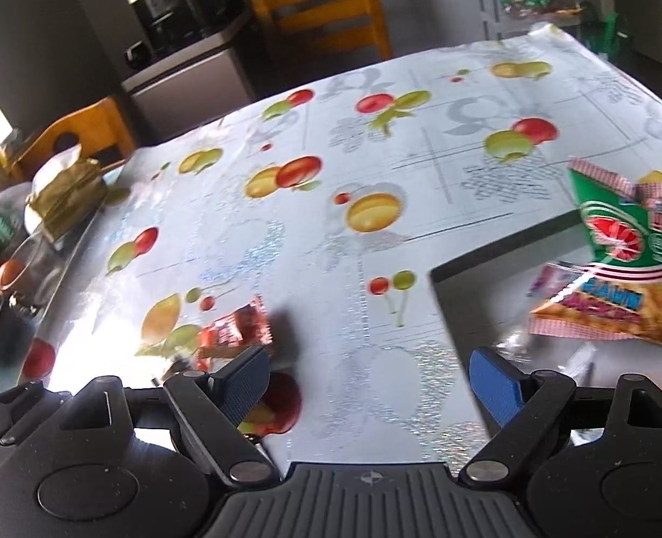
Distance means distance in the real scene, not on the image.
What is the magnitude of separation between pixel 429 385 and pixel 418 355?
0.025m

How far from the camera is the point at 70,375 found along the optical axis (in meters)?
0.379

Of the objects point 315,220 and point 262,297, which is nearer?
point 262,297

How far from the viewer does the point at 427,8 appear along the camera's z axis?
1.196m

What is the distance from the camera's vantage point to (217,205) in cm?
48.5

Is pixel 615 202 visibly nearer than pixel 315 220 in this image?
Yes

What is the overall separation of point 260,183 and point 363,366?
288 millimetres

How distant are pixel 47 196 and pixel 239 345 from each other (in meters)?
0.506

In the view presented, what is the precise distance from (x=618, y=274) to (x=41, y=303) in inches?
25.36

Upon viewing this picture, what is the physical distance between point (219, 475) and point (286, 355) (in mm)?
253

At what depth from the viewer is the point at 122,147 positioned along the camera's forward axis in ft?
2.368

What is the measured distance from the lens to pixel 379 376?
269 mm

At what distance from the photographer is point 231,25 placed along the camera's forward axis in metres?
1.043

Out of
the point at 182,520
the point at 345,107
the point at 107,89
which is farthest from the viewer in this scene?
the point at 107,89

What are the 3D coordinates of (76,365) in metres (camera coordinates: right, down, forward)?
(-0.298, 0.112, 0.387)

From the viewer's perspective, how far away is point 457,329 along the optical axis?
261 millimetres

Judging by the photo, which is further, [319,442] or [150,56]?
[150,56]

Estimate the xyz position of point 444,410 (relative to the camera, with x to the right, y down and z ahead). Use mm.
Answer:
(71, 91, 237)

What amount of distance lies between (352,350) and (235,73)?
42.11 inches

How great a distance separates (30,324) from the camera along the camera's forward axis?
0.480 metres

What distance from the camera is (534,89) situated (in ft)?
1.400

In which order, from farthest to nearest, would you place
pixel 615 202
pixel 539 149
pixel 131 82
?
pixel 131 82 > pixel 539 149 > pixel 615 202

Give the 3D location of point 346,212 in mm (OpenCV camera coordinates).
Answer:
(15, -55, 389)
